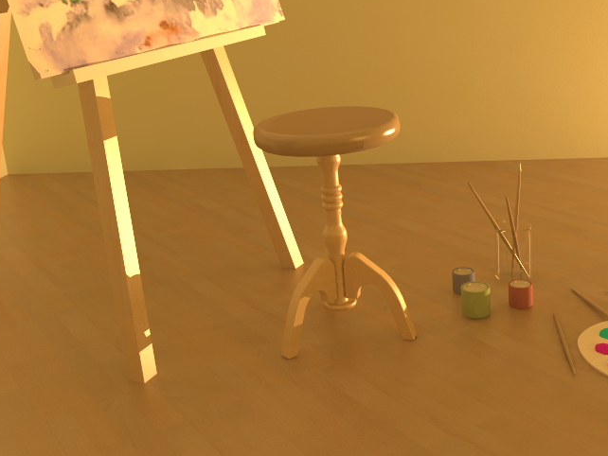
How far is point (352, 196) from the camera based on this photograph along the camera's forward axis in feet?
10.8

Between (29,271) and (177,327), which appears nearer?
(177,327)

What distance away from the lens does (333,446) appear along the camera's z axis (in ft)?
5.49

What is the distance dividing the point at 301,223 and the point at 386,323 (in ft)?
2.95

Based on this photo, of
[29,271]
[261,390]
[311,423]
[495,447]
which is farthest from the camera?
[29,271]

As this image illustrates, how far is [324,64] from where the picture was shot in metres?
3.62

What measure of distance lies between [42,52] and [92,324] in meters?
0.88

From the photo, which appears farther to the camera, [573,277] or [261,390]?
[573,277]

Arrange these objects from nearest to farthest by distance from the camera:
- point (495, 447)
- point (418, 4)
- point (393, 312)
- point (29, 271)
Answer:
point (495, 447)
point (393, 312)
point (29, 271)
point (418, 4)

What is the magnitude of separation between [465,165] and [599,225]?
0.92 meters

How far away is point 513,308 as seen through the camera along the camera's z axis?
2.19 meters

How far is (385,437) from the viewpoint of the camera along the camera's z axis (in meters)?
1.69

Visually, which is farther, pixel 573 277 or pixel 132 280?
pixel 573 277

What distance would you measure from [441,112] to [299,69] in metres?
0.64

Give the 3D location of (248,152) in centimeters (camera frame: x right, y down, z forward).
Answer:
(-16, -22, 246)

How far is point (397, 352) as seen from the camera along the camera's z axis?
202 centimetres

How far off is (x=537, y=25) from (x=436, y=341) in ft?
5.97

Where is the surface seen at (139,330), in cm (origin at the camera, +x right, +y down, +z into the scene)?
(-39, 24, 198)

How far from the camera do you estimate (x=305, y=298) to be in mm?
2028

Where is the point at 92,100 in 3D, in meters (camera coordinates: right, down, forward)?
(-0.49, -0.30, 1.93)

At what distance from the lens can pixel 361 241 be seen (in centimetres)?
278

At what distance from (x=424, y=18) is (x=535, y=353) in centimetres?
190

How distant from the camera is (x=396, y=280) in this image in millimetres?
2440
